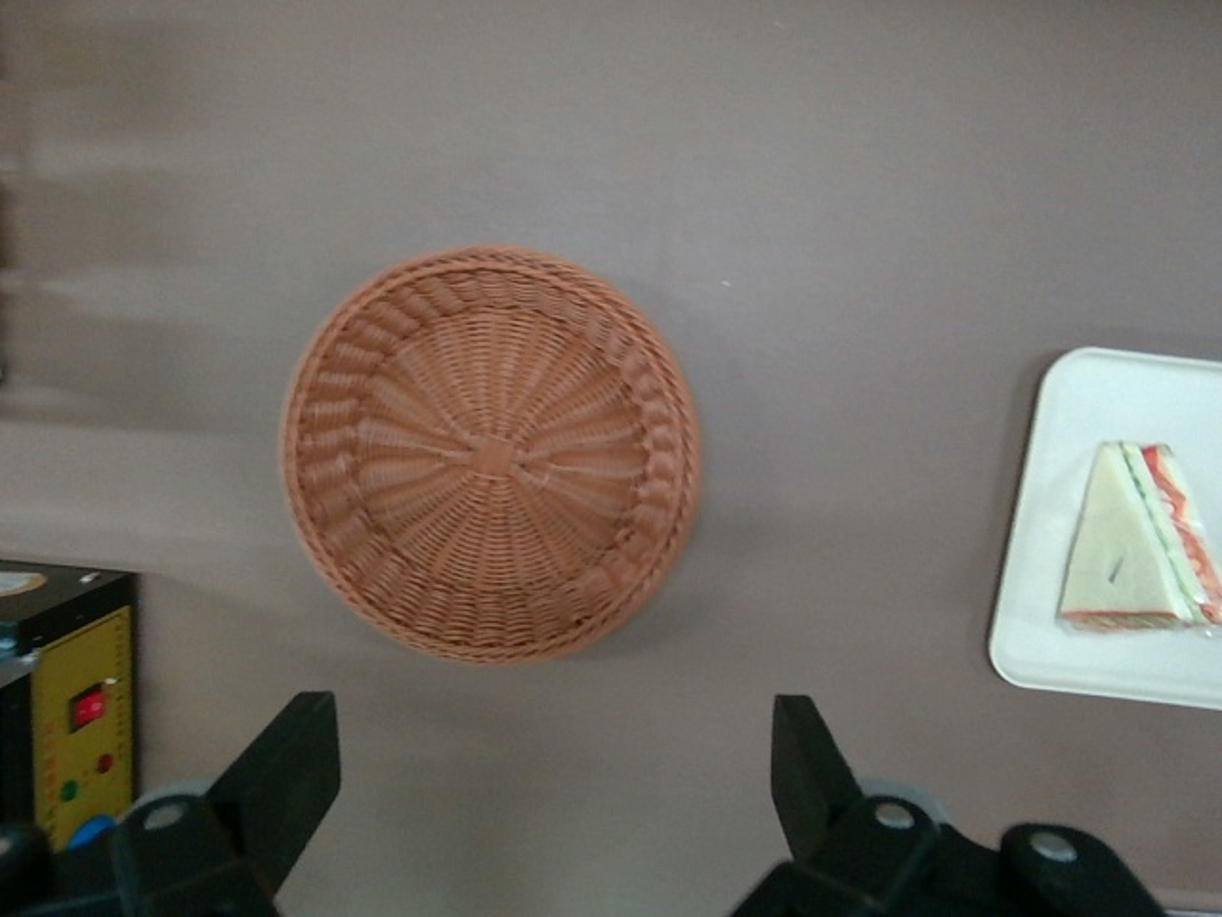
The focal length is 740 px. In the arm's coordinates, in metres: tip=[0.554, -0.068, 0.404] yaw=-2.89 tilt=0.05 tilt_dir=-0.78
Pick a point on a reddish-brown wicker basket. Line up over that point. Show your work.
Reddish-brown wicker basket: pixel (495, 453)
Going straight down, the gripper lands at: (611, 475)
Error right in the picture ≈ -0.086 m
Error up in the picture ≈ 0.017 m
Picture right, in the arm's axes = (cos(yaw), sin(yaw)) = (cos(-2.89), sin(-2.89)) = (-0.969, -0.249)
Picture up, in the arm's axes = (-sin(yaw), cos(yaw)) = (0.249, -0.969)
Move = error right × picture right + error up × picture up = -0.086 × (-0.969, -0.249) + 0.017 × (0.249, -0.969) = (0.088, 0.005) m
New position = tip + move = (0.554, -0.068) + (0.088, 0.005) = (0.642, -0.063) m
Length of the move = √(0.088² + 0.005²) = 0.088 m
Lined up before moving (within 0.02 m)? 0.088 ≥ 0.02, so no
